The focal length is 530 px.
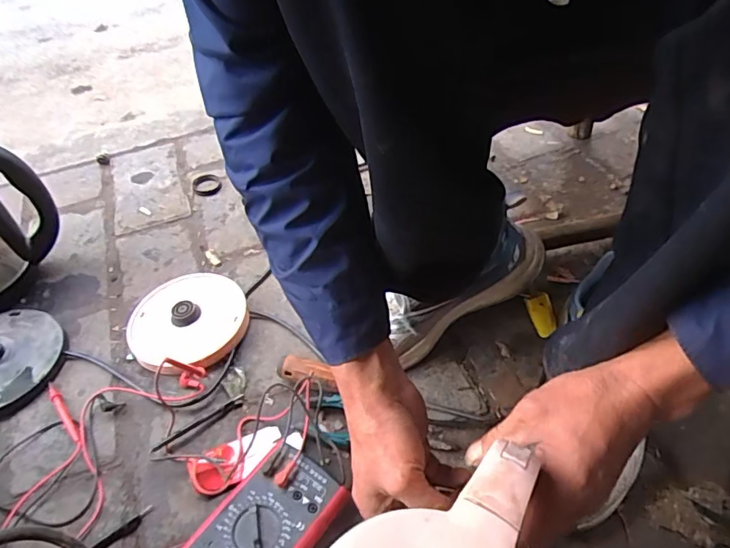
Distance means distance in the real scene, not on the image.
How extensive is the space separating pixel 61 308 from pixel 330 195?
50.3 centimetres

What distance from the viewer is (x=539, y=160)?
2.898 ft

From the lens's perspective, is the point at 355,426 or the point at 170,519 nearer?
the point at 355,426

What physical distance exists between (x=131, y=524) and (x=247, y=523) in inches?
4.98

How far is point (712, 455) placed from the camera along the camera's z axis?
528 mm

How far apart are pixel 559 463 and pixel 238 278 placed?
0.511 metres

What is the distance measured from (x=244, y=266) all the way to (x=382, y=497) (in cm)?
43.0

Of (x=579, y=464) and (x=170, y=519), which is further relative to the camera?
(x=170, y=519)

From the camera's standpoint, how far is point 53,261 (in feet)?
2.543

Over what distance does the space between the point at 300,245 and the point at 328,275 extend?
3.1 centimetres

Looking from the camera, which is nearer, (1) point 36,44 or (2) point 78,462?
(2) point 78,462

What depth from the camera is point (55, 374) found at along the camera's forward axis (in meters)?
0.632

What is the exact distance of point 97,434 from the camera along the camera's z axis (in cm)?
57.7

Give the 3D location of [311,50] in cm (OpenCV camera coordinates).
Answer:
(-3.0, -12.6, 29.9)

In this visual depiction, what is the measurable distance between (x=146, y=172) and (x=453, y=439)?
0.702m

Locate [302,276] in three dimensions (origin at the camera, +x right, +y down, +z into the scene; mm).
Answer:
(-47, 2, 396)

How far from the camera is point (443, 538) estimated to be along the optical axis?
10.88 inches

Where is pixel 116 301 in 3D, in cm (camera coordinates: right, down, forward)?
(-33.6, 3.7, 71.5)

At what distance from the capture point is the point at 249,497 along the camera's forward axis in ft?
1.601

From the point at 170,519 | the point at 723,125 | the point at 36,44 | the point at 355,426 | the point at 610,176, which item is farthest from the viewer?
the point at 36,44

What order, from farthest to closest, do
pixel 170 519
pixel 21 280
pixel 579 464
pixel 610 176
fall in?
pixel 610 176
pixel 21 280
pixel 170 519
pixel 579 464

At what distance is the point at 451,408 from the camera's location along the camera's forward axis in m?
0.572

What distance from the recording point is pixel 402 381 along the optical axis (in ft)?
1.388
